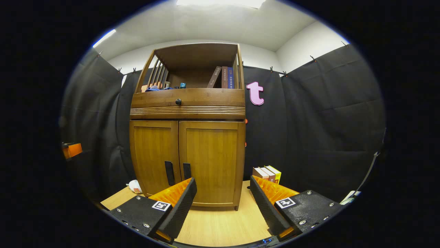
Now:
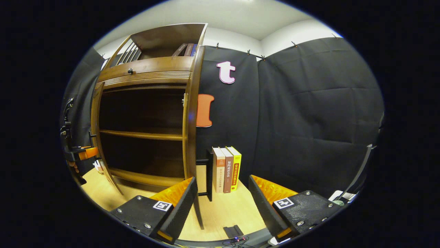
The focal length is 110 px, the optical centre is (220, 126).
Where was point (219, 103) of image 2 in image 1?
[252, 125]
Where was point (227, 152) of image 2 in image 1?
[268, 171]
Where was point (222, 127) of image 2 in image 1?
[256, 148]
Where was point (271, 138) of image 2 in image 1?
[300, 154]
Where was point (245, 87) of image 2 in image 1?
[274, 107]
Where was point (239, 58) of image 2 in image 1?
[264, 77]
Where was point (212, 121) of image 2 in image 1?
[247, 143]
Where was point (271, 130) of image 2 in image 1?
[300, 146]
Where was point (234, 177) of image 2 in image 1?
hidden
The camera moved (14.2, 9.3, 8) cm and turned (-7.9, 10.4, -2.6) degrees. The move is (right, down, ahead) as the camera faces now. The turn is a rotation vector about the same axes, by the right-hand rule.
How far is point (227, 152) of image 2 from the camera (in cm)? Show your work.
Match in image 1: (268, 171)
Lens distortion: too large to triangulate
Estimated depth ≈ 59.1 cm
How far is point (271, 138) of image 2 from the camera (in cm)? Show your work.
Match in image 1: (300, 154)
Lens distortion: too large to triangulate
Estimated depth ≈ 100.1 cm
